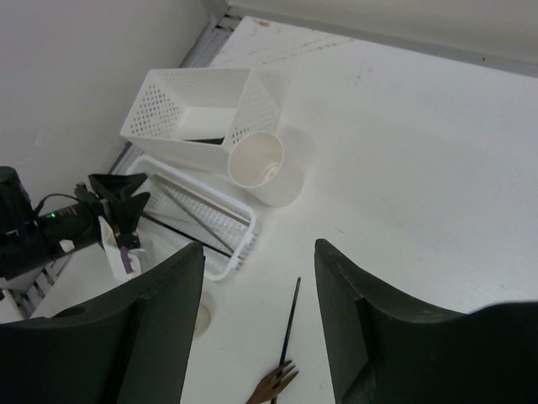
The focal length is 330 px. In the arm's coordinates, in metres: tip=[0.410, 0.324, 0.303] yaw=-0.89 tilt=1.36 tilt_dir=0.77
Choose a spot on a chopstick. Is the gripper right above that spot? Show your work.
Chopstick: pixel (289, 323)
Where the gripper would land: (359, 322)
Error right in the picture: about -0.082 m
Error up in the picture: about 0.003 m
Picture right, in the arm's axes = (cos(yaw), sin(yaw)) = (cos(-0.89), sin(-0.89)) = (0.629, -0.777)
Picture up, in the arm's axes = (-sin(yaw), cos(yaw)) = (0.777, 0.629)
Move = error right * picture right + error up * picture up = -0.082 * (0.629, -0.777) + 0.003 * (0.777, 0.629) = (-0.049, 0.066) m
Goal = tip + move = (0.410, 0.324) + (-0.049, 0.066) = (0.361, 0.390) m
Length of the move = sqrt((-0.049)^2 + 0.066^2) = 0.082 m
Lined up (within 0.02 m)? 0.082 >= 0.02, so no
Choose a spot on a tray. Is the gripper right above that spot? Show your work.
Tray: pixel (244, 241)
Where the gripper would land: (359, 322)
Error right in the picture: about -0.123 m
Error up in the picture: about 0.099 m
Picture right, in the arm's axes = (cos(yaw), sin(yaw)) = (cos(-0.89), sin(-0.89)) = (0.629, -0.777)
Picture up, in the arm's axes = (-sin(yaw), cos(yaw)) = (0.777, 0.629)
Move = error right * picture right + error up * picture up = -0.123 * (0.629, -0.777) + 0.099 * (0.777, 0.629) = (0.000, 0.158) m
Goal = tip + move = (0.410, 0.324) + (0.000, 0.158) = (0.410, 0.482) m
Length of the move = sqrt(0.000^2 + 0.158^2) = 0.158 m
Lined up (within 0.02 m)? 0.158 >= 0.02, so no
